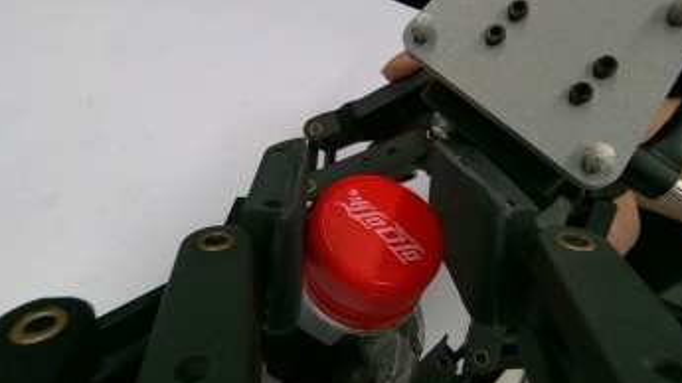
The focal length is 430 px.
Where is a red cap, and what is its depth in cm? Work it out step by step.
Pixel: (372, 239)
Opposite edges: (373, 176), (373, 330)
Size in the image = 330 - 176 = 154 px
Physical size ~ 3.4 cm
Distance = focal length * physical size / size in the image = 430 * 3.4 / 154 = 9.5 cm
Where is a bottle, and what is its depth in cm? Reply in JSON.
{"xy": [358, 212], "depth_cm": 9.6}
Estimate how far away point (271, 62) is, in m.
0.396
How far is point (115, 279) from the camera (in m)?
0.255
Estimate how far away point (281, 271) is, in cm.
7.9
